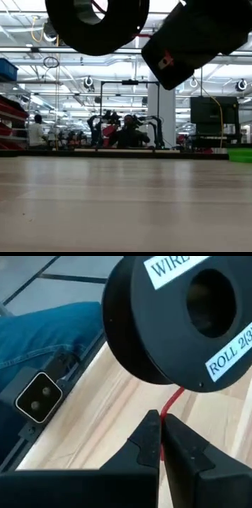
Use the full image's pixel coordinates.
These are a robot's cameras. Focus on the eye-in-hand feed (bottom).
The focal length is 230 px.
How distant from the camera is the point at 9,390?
225 mm

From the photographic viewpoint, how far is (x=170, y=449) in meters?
0.083

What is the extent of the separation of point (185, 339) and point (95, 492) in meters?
0.055

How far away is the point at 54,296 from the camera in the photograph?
1946 millimetres

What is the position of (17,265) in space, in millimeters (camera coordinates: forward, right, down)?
(2552, -1167, -1264)

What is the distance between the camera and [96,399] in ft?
0.852

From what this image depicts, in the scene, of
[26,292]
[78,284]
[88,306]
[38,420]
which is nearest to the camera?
[38,420]

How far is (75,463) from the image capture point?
223mm

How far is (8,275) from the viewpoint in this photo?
2468mm

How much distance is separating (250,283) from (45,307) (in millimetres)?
2014

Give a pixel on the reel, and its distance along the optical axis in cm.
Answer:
(184, 311), 7.3 cm

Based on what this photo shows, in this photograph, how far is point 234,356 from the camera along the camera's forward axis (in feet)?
0.273

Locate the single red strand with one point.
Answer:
(173, 399)

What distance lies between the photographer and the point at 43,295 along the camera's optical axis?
2011 millimetres

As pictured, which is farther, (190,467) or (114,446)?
(114,446)

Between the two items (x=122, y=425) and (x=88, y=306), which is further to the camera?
(x=88, y=306)

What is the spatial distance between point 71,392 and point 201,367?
21.8 cm

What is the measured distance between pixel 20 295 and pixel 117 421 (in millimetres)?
2255

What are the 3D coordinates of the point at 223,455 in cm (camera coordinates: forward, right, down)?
(6.5, 2.8, 2.1)
